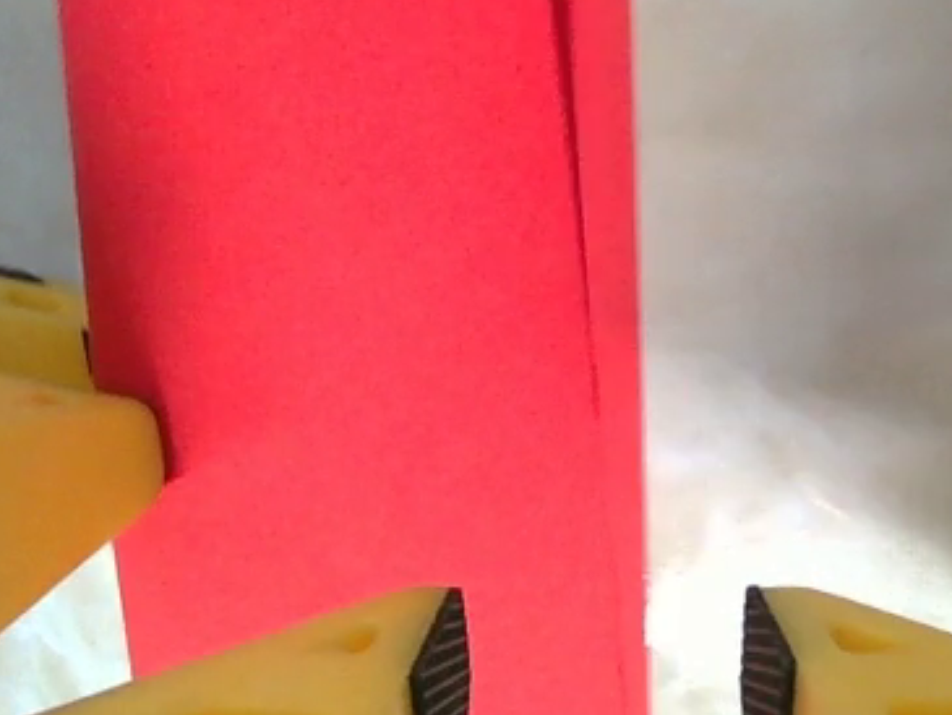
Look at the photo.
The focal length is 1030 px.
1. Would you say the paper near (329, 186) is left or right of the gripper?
Left, judging by the image.
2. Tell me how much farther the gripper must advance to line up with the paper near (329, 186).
Looks like 0.063 m.
